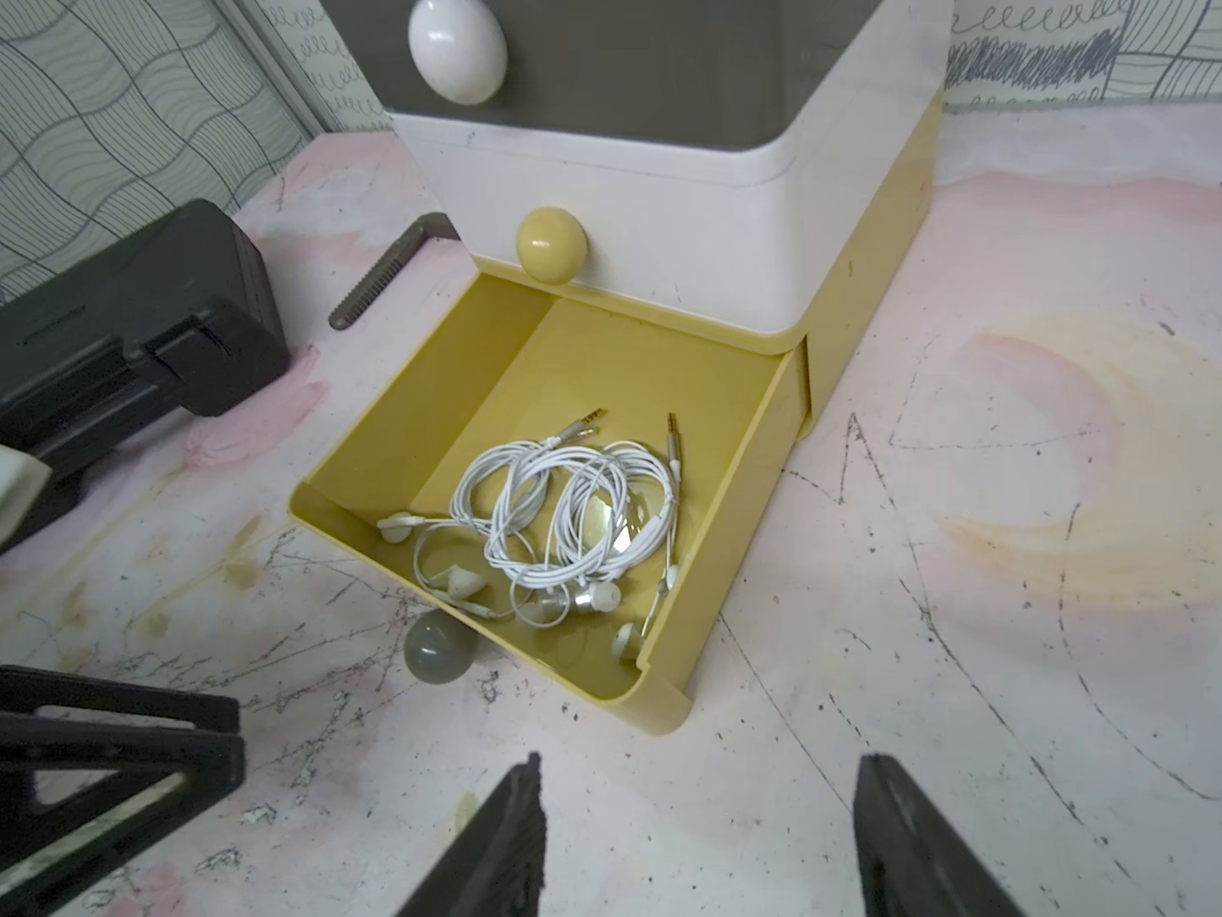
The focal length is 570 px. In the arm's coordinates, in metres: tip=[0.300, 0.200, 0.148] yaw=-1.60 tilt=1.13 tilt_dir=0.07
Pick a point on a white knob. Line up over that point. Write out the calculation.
White knob: at (459, 43)
Going straight down, the gripper lands at: (776, 865)
Error right in the picture ≈ -0.064 m
Error up in the picture ≈ 0.179 m
Picture right, in the arm's axes = (cos(yaw), sin(yaw)) = (cos(-1.60), sin(-1.60)) = (-0.029, -1.000)
Picture up, in the arm's axes = (-sin(yaw), cos(yaw)) = (1.000, -0.029)
Move = error right · picture right + error up · picture up = -0.064 · (-0.029, -1.000) + 0.179 · (1.000, -0.029) = (0.181, 0.059) m
New position = tip + move = (0.300, 0.200) + (0.181, 0.059) = (0.481, 0.259) m
Length of the move = √(0.181² + 0.059²) = 0.190 m
Lined up before the move (within 0.02 m)? 0.190 ≥ 0.02, so no
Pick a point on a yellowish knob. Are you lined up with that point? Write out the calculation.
Yellowish knob: at (548, 234)
Going straight down, the gripper lands at: (776, 865)
Error right in the picture ≈ -0.064 m
Error up in the picture ≈ 0.187 m
Picture right, in the arm's axes = (cos(yaw), sin(yaw)) = (cos(-1.60), sin(-1.60)) = (-0.029, -1.000)
Picture up, in the arm's axes = (-sin(yaw), cos(yaw)) = (1.000, -0.029)
Move = error right · picture right + error up · picture up = -0.064 · (-0.029, -1.000) + 0.187 · (1.000, -0.029) = (0.189, 0.059) m
New position = tip + move = (0.300, 0.200) + (0.189, 0.059) = (0.489, 0.259) m
Length of the move = √(0.189² + 0.059²) = 0.198 m
Lined up (within 0.02 m)? 0.198 ≥ 0.02, so no
